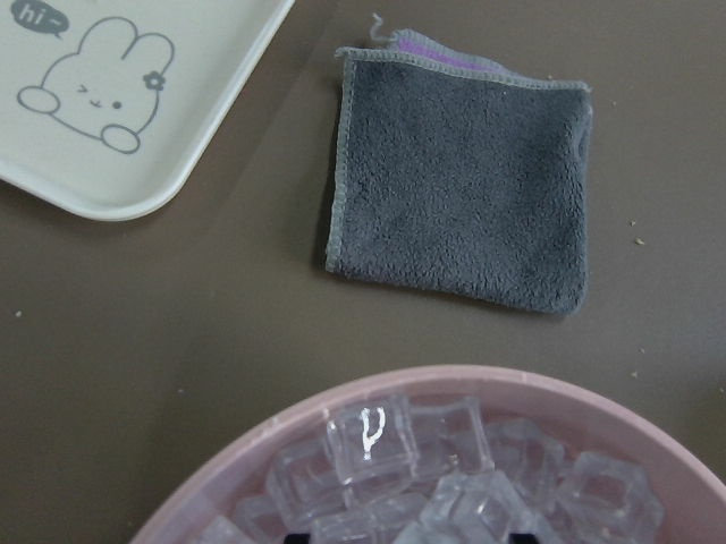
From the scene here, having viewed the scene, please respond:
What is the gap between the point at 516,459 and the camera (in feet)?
0.547

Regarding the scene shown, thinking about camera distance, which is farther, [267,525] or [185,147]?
[185,147]

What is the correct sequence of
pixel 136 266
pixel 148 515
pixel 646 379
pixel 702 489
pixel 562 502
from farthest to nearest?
1. pixel 646 379
2. pixel 136 266
3. pixel 148 515
4. pixel 562 502
5. pixel 702 489

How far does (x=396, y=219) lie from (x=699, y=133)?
185mm

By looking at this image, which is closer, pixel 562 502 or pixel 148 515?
pixel 562 502

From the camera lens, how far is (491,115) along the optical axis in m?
0.262

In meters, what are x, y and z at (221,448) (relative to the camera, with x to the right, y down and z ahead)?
(-0.059, 0.074, 0.218)

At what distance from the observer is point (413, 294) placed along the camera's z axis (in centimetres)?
24.5

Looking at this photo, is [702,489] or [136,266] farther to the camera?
[136,266]

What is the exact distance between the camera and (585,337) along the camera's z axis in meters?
0.252

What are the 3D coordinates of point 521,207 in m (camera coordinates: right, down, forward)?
(0.075, -0.030, 0.251)

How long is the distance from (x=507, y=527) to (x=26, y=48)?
0.937 feet

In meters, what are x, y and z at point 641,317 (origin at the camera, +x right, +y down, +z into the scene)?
(0.137, 0.024, 0.259)

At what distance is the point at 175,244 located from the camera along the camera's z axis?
0.771ft

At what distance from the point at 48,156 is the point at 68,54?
5.3 cm

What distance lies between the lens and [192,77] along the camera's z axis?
0.253m

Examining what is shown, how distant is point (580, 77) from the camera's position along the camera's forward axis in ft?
0.943

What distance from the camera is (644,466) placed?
153 millimetres

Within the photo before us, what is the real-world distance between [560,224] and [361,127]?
0.344 feet

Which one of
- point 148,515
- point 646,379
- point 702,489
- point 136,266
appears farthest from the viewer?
point 646,379

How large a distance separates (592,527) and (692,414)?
12.5cm

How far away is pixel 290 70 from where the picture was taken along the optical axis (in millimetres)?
263

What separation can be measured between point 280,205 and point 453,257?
8.4cm
